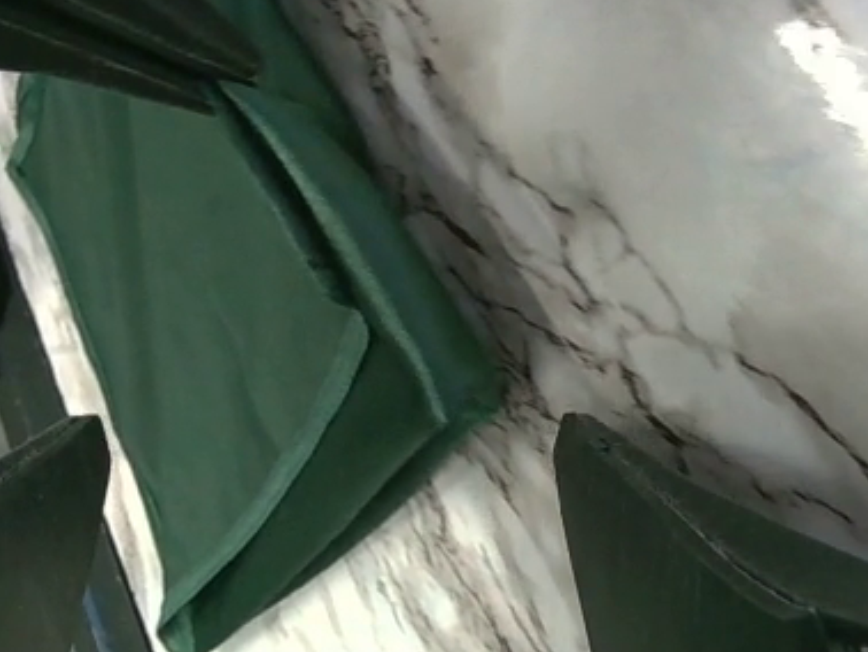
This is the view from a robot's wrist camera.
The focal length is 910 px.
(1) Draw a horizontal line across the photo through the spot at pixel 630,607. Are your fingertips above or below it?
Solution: Above
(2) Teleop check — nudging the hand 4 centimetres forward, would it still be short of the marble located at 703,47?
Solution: No
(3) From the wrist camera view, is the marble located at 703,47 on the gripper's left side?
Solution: No
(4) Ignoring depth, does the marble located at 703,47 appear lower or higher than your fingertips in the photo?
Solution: Higher
